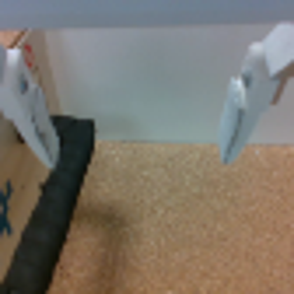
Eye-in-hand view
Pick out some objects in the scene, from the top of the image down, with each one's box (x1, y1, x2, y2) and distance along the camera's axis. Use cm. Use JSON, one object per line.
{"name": "cardboard box", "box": [0, 32, 49, 280], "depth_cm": 38.4}
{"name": "cardboard box", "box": [18, 32, 60, 116], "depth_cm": 39.8}

